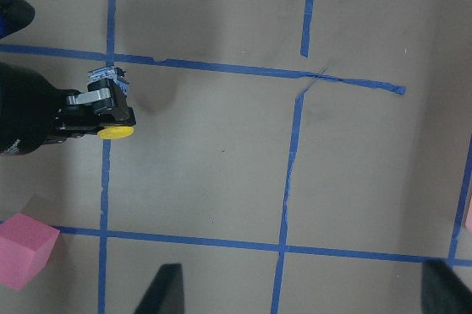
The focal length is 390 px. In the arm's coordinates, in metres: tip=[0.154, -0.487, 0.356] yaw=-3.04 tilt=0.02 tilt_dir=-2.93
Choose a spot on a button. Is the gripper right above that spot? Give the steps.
Button: at (116, 132)
Going straight down, the gripper lands at: (275, 146)
Error right in the image ~ -0.172 m
Error up in the image ~ 0.033 m
Image right, in the arm's axes = (cos(yaw), sin(yaw)) = (cos(-3.04), sin(-3.04)) = (-0.995, -0.101)
Image up, in the arm's axes = (-sin(yaw), cos(yaw)) = (0.101, -0.995)
Move = error right * image right + error up * image up = -0.172 * (-0.995, -0.101) + 0.033 * (0.101, -0.995) = (0.174, -0.015) m
Target = tip + move = (0.154, -0.487) + (0.174, -0.015) = (0.328, -0.502) m
Length of the move = sqrt(0.174**2 + (-0.015)**2) = 0.175 m
Lined up (within 0.02 m)? 0.175 >= 0.02, so no
